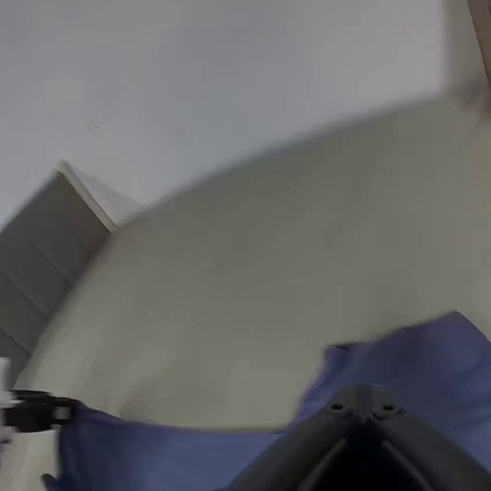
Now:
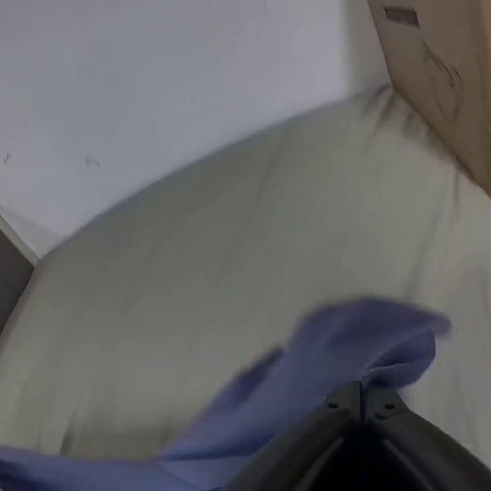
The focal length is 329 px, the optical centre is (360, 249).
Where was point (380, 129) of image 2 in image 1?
[483, 125]
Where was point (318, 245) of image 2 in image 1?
[430, 232]
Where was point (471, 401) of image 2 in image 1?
out of view
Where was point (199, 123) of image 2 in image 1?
[294, 107]
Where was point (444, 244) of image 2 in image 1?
out of view
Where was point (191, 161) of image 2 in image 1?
[284, 144]
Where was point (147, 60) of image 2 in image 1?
[244, 43]
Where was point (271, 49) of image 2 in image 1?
[369, 40]
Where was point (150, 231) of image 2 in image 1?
[244, 208]
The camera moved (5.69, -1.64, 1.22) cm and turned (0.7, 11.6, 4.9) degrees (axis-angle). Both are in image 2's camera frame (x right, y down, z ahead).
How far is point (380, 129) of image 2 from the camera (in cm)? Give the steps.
Match in image 1: (483, 125)
Lens distortion: too large to triangulate
Depth ≈ 62.5 cm
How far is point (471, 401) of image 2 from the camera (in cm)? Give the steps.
Match in image 1: out of view, so can't triangulate
Depth ≈ 23.6 cm
